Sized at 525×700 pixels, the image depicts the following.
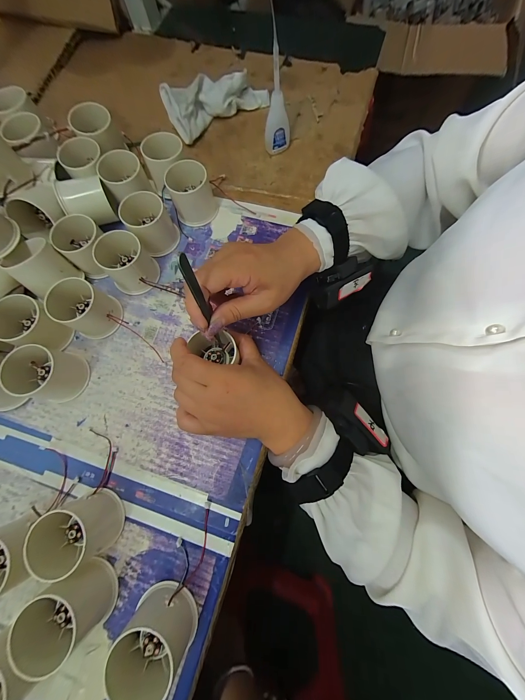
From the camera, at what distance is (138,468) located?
26.0 cm

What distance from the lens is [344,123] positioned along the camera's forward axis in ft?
1.221

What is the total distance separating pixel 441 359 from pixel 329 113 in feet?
1.347

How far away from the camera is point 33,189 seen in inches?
11.21

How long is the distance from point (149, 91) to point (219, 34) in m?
0.173

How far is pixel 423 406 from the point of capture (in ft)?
0.643

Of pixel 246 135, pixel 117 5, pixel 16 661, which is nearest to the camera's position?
pixel 16 661

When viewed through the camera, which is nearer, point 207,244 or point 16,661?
point 16,661

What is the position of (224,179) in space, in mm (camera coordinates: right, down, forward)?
(-53, -241, 353)

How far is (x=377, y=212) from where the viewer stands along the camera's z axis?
255 mm

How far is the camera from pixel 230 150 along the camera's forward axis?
1.216ft

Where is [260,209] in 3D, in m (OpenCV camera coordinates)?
(-0.002, -0.189, 0.338)

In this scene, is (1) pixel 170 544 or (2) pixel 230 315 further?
(1) pixel 170 544

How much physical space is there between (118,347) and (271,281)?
0.203 m

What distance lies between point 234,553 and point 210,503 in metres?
0.050

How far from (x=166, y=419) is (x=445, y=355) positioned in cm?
26.8

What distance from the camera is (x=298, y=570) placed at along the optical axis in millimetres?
798

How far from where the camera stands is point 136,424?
0.273m

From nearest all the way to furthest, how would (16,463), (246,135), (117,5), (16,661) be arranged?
1. (16,661)
2. (16,463)
3. (246,135)
4. (117,5)

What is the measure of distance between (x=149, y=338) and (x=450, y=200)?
13.98 inches

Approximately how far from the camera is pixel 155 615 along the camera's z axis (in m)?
0.199

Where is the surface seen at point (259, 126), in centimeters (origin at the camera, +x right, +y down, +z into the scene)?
(-0.4, -34.3, 38.5)

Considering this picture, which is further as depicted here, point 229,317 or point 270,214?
point 270,214
